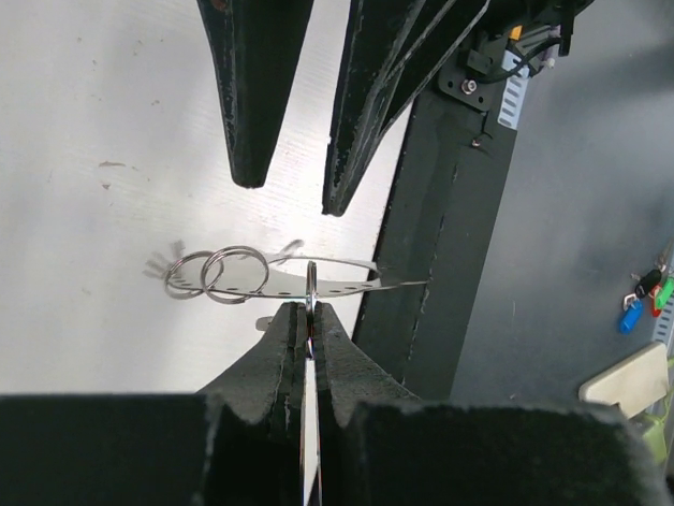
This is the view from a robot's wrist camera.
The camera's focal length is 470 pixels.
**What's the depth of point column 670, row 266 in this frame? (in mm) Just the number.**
653

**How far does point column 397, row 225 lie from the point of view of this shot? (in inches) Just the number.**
18

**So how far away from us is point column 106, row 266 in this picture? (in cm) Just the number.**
34

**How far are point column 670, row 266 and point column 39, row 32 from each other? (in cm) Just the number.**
76

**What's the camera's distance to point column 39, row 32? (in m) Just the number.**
0.30

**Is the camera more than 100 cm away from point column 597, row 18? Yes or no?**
No.

